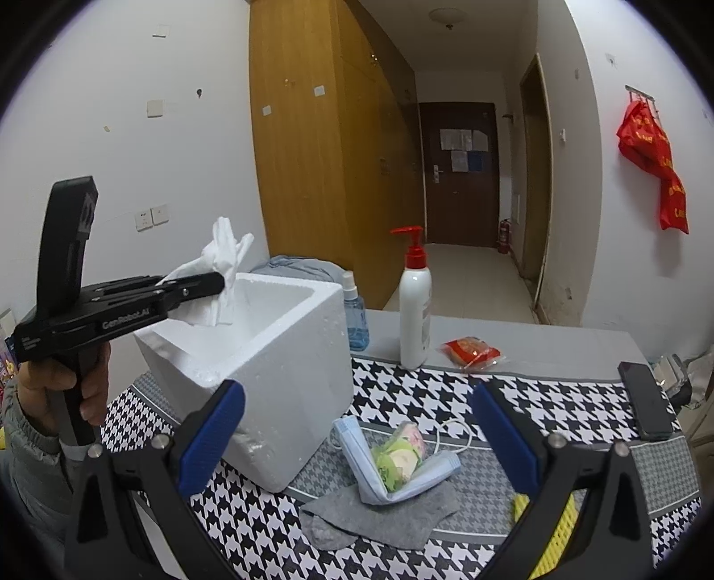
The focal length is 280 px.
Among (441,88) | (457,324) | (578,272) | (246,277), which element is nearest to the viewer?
(246,277)

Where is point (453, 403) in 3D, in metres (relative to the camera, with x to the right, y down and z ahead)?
(0.124, 0.128, 0.321)

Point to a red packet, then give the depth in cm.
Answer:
[470,350], 37.7 cm

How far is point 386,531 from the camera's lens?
0.178 meters

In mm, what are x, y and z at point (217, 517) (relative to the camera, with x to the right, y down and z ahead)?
(-145, 221, 189)

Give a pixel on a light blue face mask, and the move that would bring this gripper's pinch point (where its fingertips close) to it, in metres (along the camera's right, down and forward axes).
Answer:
(367, 470), offset (0.007, 0.103, 0.069)

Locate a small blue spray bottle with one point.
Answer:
(354,316)

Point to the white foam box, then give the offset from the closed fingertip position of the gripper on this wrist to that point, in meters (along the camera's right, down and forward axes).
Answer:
(277,357), offset (-0.063, 0.005, 0.074)

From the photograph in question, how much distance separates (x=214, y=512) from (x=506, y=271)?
3.098m

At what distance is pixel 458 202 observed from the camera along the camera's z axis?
340.8 cm

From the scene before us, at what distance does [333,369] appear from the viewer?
11.16 inches

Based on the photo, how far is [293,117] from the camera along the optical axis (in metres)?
1.237

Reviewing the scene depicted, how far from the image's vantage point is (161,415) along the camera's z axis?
12.47 inches

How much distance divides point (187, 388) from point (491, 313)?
2.122 meters

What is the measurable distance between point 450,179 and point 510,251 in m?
1.257

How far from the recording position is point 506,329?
0.448 m

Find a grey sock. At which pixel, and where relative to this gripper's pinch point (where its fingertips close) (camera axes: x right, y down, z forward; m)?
(383,517), offset (0.022, 0.156, 0.060)

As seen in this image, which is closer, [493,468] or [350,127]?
[493,468]

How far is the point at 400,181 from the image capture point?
7.662 ft

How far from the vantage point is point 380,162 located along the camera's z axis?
1.797 metres

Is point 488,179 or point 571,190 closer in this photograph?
point 571,190

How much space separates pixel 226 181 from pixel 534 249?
2.688 metres
